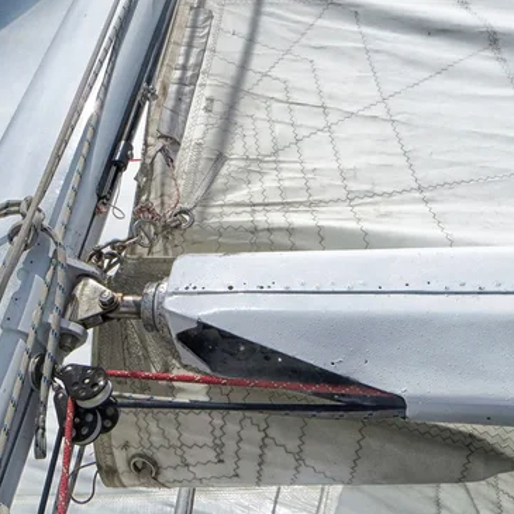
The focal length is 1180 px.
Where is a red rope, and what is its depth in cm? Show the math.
Position in the image: (248, 382)
Endpoints: (107, 373), (389, 393)
Apparent size = sqrt((389 - 107)^2 + (393 - 373)^2) = 283 px
Actual size ≈ 29.4 cm
Distance = focal length * actual size / apparent size = 1180 * 29.4 / 283 = 122.6 cm
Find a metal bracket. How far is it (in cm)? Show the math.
Position in the image: (100, 304)
Endpoints: (69, 303), (138, 307)
Apparent size = sqrt((138 - 69)^2 + (307 - 303)^2) = 69 px
Actual size ≈ 7.6 cm
Distance = focal length * actual size / apparent size = 1180 * 7.6 / 69 = 130.0 cm
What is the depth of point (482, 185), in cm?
156.1
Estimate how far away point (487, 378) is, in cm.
108.5
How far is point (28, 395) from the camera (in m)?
1.24
